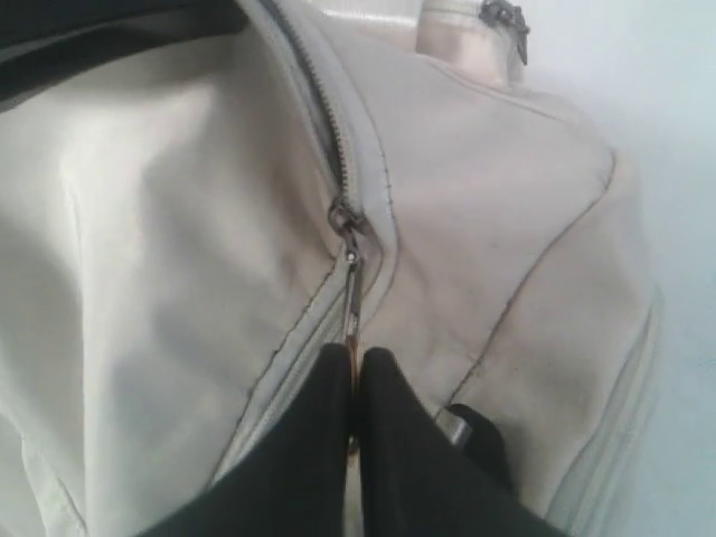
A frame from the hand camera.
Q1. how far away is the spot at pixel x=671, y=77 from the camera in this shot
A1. The depth is 340 millimeters.

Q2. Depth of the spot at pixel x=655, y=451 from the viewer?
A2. Approximately 298 millimeters.

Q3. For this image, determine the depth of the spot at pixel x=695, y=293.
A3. 313 millimeters from the camera.

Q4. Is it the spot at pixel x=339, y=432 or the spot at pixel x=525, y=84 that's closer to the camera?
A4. The spot at pixel x=339, y=432 is closer to the camera.

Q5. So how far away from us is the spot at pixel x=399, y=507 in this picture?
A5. The depth is 64 millimeters.

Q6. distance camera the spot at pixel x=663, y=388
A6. It's about 305 millimeters away.

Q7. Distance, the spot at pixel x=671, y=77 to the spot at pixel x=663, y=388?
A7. About 186 millimeters apart.

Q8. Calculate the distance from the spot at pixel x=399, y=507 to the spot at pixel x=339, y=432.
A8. 24 millimeters or so.

